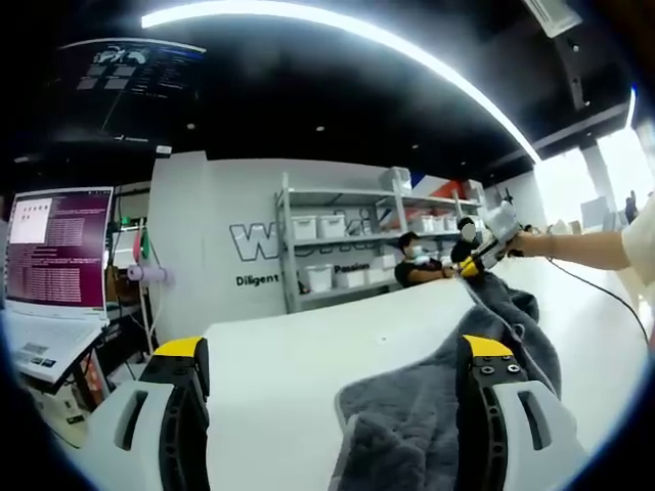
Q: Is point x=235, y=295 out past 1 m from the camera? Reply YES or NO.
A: YES
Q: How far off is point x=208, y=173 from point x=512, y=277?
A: around 3.24 m
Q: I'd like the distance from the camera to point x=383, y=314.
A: around 0.74 m
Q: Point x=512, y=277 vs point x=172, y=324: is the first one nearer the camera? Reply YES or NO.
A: YES
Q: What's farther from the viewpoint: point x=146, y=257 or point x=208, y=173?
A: point x=208, y=173
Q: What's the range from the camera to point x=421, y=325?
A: around 0.52 m
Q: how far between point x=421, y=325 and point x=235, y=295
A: around 2.38 m
